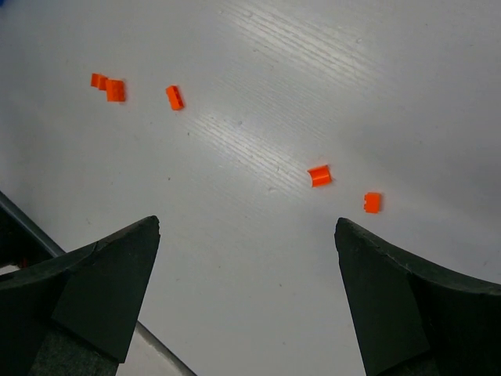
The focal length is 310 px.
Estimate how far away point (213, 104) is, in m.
0.305
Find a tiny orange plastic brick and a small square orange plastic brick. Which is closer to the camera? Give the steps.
Tiny orange plastic brick: at (373, 207), depth ~ 25.3 cm
Small square orange plastic brick: at (115, 86), depth ~ 34.5 cm
Depths: 25.3 < 34.5
Closer: tiny orange plastic brick
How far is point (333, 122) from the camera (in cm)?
25.9
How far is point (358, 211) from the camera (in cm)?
26.5
